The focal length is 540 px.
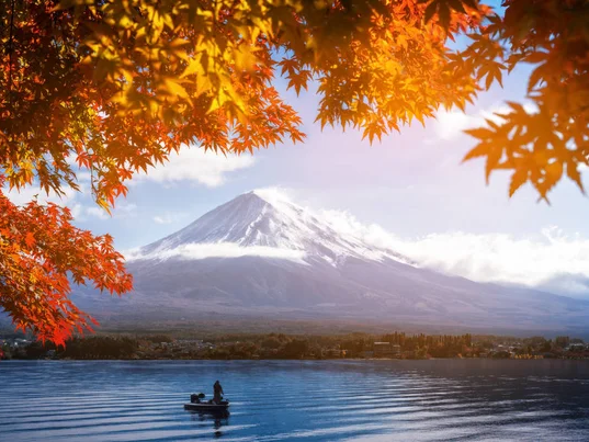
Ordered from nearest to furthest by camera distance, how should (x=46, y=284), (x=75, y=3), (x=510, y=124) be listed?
(x=510, y=124) < (x=75, y=3) < (x=46, y=284)

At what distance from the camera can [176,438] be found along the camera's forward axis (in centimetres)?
5445

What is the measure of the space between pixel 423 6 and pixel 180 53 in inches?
124

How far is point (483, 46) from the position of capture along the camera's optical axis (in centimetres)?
454

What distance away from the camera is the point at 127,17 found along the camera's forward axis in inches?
150

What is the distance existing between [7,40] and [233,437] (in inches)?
2166

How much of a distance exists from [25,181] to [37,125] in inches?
103

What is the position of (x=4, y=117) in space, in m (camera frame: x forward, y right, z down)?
(5.91, -3.20, -1.14)

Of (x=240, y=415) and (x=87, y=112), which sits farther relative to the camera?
(x=240, y=415)

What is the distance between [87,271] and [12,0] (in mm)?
5807

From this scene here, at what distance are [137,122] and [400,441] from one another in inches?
2269

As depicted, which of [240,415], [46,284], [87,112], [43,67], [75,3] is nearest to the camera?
[75,3]

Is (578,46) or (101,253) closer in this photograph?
(578,46)

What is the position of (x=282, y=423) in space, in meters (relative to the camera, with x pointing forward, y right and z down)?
(65.30, -1.48, 24.71)

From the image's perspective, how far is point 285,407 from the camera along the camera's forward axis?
7881cm

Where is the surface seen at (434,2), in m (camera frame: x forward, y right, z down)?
(3.75, 0.98, -1.52)

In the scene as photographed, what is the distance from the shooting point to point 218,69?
12.4 feet

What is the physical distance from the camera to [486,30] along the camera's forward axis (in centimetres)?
434

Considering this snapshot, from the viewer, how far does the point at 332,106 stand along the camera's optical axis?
6.82 m

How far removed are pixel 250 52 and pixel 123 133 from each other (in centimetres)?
445

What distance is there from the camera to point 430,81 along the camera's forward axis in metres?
6.27

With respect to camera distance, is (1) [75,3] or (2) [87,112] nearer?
(1) [75,3]

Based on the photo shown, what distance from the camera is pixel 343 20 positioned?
147 inches
